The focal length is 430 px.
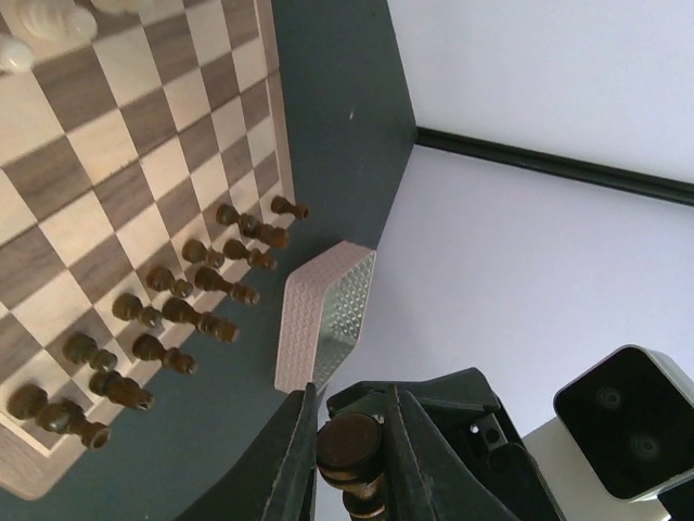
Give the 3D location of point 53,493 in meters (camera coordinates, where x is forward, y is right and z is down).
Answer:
(0.278, -0.194, 0.151)

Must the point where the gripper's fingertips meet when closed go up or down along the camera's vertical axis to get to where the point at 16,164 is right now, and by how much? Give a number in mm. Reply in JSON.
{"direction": "up", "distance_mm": 75}

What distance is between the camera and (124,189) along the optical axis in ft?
0.751

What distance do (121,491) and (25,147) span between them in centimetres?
28.7

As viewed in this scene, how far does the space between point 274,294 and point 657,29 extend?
0.517 meters

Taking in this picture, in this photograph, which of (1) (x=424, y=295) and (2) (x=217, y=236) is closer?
(2) (x=217, y=236)

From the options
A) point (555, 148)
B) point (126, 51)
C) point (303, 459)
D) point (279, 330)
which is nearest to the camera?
point (303, 459)

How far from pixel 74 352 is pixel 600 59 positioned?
0.637m

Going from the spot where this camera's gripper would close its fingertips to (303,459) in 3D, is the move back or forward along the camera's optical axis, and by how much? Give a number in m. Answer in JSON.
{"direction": "back", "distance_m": 0.025}

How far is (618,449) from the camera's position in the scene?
153mm

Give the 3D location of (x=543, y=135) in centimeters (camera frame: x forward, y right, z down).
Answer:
(74.6, 34.4, -22.6)

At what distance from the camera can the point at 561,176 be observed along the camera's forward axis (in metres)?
0.797

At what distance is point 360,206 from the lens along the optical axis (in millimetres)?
657

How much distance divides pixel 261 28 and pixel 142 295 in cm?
19.6

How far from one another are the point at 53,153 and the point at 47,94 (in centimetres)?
2.5

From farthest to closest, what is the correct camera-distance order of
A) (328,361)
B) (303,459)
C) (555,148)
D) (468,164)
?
(468,164)
(555,148)
(328,361)
(303,459)

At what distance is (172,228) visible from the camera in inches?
10.68

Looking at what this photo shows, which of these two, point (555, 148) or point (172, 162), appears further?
point (555, 148)

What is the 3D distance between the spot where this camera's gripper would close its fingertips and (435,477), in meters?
0.041

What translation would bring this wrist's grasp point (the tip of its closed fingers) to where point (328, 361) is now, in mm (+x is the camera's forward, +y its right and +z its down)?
(544, -32, 115)

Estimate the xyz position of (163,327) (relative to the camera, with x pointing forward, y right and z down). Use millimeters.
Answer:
(291, -127, 44)

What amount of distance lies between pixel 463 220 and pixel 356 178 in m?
0.317

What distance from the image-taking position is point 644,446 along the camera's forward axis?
147mm

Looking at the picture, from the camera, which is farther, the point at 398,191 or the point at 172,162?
the point at 398,191

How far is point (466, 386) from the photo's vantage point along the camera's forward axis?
166mm

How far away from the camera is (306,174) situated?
0.466 meters

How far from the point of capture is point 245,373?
1.556 ft
